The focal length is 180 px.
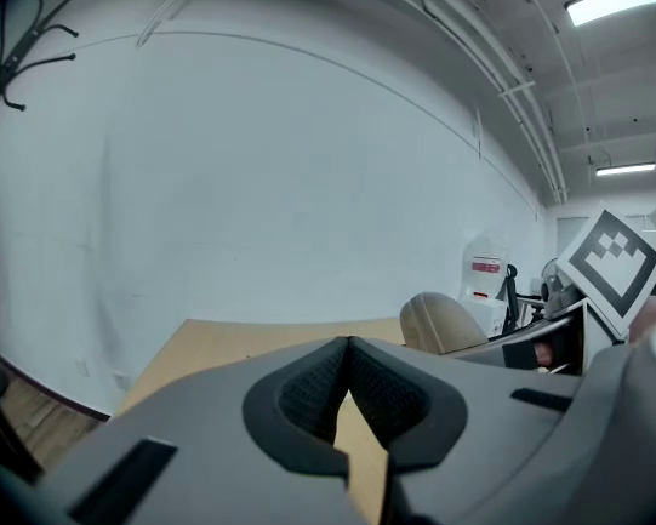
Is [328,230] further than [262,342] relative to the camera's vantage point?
Yes

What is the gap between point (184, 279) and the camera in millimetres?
679

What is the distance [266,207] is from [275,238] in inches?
5.47

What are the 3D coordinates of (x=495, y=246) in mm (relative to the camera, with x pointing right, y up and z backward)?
(1267, 100, -1062)

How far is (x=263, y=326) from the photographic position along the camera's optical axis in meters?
0.757

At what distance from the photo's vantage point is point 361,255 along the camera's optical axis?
93.3 cm

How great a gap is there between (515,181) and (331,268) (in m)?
3.018

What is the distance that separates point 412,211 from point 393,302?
1.882 ft

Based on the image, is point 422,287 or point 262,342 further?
point 422,287

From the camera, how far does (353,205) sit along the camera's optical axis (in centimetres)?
89.6

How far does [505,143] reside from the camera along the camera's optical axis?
1565 millimetres

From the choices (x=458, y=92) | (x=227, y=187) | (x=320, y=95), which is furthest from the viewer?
(x=458, y=92)

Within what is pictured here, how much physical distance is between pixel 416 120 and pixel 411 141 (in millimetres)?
220

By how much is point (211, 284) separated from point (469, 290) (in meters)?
1.720

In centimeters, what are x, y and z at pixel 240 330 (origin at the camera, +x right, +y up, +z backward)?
(-35.0, -27.2, -69.2)

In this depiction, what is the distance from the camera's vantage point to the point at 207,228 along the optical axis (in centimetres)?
69.5

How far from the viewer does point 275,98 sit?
0.715 meters

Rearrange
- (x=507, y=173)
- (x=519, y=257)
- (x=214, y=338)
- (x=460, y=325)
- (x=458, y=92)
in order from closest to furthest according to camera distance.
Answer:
(x=460, y=325) → (x=214, y=338) → (x=458, y=92) → (x=507, y=173) → (x=519, y=257)

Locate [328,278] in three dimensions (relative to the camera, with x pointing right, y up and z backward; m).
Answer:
(-0.001, -0.076, -0.879)

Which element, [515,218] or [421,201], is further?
[515,218]

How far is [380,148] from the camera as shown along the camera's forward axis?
3.031 ft

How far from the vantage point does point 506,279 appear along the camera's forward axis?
147.0 cm

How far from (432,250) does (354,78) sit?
1260 mm
